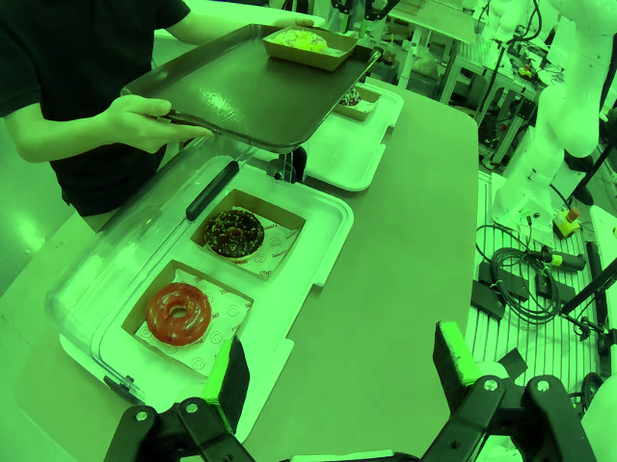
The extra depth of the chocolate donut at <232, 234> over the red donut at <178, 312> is 86 mm.
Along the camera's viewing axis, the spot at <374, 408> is 428 mm out.
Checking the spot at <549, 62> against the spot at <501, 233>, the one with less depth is the spot at <501, 233>.
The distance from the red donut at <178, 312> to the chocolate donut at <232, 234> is 149 mm.
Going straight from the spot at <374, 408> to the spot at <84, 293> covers 383 mm.
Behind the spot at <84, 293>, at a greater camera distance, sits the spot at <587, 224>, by 1889 mm.
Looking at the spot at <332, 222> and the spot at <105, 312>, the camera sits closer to the spot at <105, 312>.
